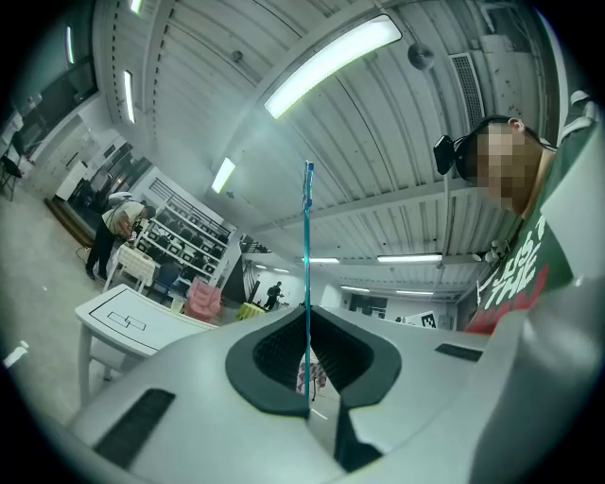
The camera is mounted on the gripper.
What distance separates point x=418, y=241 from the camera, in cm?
238 centimeters
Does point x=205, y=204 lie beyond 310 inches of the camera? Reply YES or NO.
NO
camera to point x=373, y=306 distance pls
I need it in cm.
493 centimeters
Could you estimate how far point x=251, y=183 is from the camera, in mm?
2619 millimeters
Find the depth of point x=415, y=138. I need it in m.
1.07 meters
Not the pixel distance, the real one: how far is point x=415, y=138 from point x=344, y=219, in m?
1.77 meters
